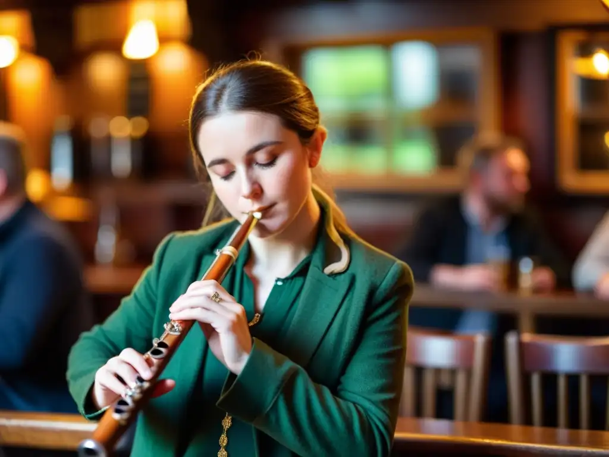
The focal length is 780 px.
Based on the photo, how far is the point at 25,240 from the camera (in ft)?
7.89

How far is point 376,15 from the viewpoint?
546 cm

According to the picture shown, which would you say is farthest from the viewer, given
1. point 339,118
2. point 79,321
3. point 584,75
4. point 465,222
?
point 339,118

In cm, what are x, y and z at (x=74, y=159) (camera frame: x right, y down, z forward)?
(-183, -54, 620)

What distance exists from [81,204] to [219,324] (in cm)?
530

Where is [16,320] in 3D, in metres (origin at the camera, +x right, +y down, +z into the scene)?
(-0.83, 0.27, 2.26)

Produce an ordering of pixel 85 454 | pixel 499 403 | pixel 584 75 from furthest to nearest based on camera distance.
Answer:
pixel 584 75, pixel 499 403, pixel 85 454

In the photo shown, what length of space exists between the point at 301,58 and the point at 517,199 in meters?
2.34

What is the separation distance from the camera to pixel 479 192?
4.02m

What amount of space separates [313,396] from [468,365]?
0.96 metres

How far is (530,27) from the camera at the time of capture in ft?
17.1

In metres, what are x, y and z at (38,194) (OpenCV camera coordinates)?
(-2.02, -0.25, 5.93)

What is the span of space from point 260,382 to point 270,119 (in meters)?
0.42

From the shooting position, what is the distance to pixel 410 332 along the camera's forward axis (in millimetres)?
2201

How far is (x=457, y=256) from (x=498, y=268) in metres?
0.39

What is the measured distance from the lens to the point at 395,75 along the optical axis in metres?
5.81

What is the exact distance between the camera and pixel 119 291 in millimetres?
4457

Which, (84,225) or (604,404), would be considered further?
(84,225)

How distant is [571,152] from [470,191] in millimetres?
1470

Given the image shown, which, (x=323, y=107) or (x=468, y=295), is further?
(x=323, y=107)

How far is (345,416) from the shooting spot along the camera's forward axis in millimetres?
1230

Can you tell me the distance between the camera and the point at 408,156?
586 centimetres

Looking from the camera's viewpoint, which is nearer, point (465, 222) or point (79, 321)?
point (79, 321)
